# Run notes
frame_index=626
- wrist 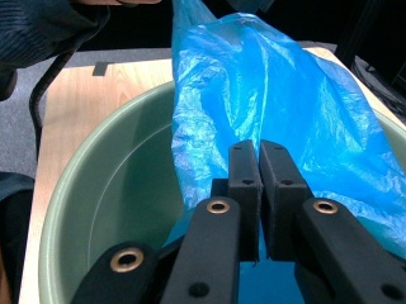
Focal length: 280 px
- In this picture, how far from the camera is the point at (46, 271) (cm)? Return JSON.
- {"result_cm": 11.1}
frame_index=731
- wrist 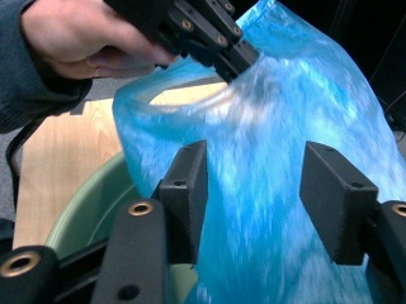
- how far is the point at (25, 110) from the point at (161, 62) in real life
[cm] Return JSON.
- {"result_cm": 14.2}
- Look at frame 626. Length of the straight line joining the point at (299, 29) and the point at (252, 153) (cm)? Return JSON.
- {"result_cm": 160.1}
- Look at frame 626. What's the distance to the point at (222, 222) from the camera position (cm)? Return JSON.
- {"result_cm": 6.5}
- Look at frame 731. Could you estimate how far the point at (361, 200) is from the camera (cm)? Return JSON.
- {"result_cm": 6.6}
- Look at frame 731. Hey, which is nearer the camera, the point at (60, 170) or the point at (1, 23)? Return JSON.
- {"result": "point at (1, 23)"}
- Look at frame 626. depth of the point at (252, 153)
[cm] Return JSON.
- {"result_cm": 9.7}
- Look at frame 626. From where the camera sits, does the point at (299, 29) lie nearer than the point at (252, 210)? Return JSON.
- {"result": false}
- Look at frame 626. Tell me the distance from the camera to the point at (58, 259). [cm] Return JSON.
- {"result_cm": 11.6}
